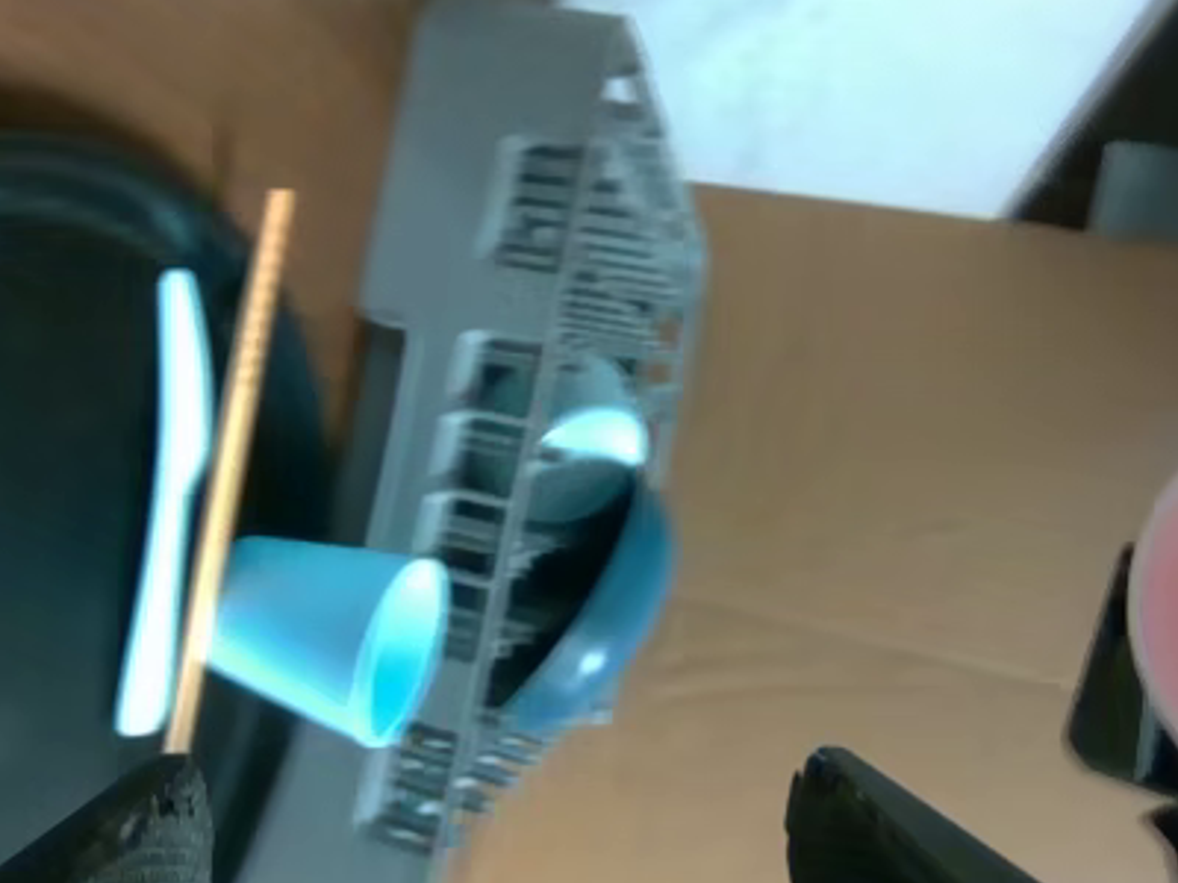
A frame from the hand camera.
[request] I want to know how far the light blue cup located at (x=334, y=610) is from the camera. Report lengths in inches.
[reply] 14.2 inches.
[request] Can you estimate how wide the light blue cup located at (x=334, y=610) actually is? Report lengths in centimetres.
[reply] 6.6 centimetres.
